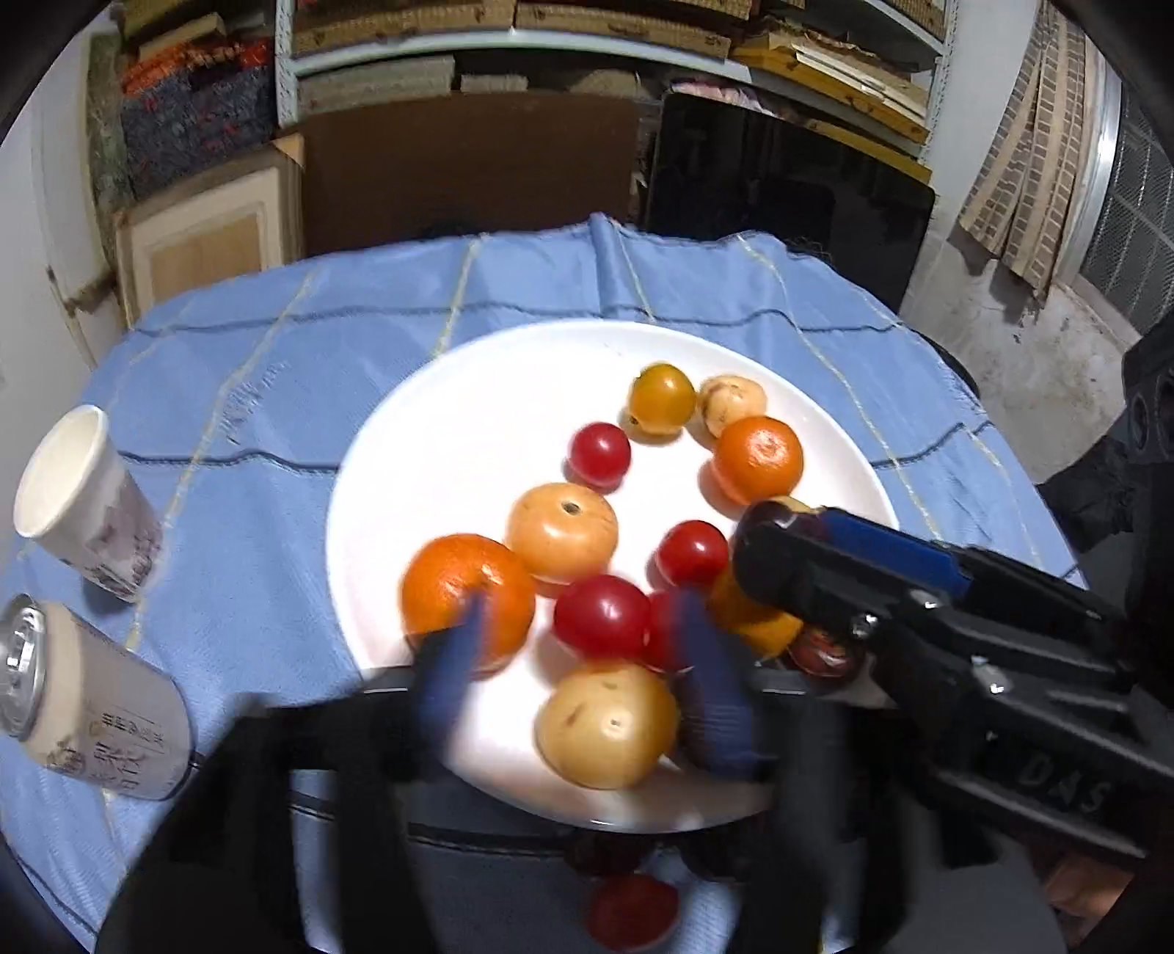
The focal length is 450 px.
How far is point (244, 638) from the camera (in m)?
0.148
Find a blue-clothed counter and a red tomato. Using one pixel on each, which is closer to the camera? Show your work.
Blue-clothed counter: at (257, 365), depth ≈ 26.2 cm
Red tomato: at (601, 616), depth ≈ 13.8 cm
Comparison: 13.8 < 26.2
Closer: red tomato
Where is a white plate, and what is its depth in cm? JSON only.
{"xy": [453, 439], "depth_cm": 21.4}
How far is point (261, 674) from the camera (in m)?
0.140
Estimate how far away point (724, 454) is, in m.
0.200
